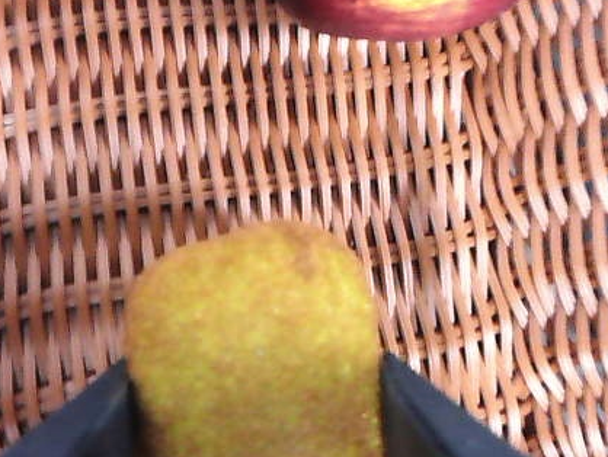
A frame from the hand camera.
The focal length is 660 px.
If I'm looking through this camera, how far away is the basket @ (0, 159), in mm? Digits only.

152

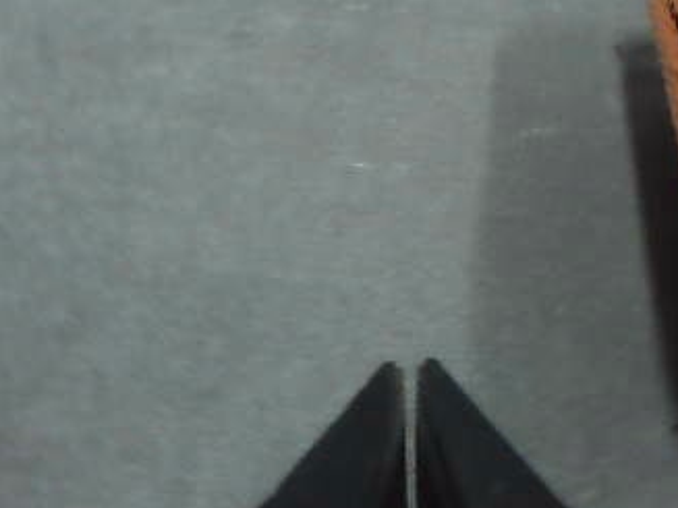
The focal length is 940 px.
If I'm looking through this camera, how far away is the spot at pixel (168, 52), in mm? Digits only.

450

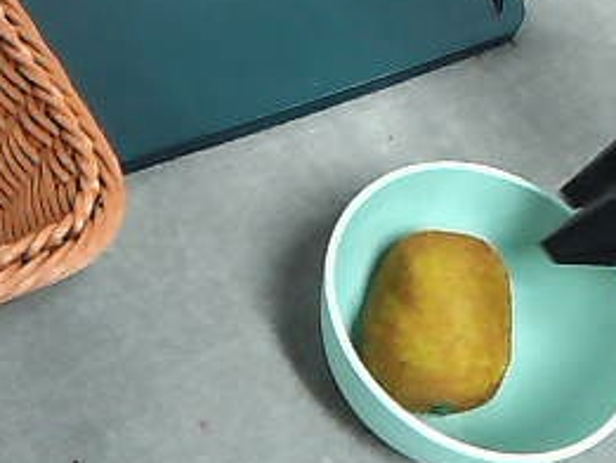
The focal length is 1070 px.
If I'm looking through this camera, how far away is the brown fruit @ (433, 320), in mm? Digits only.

369

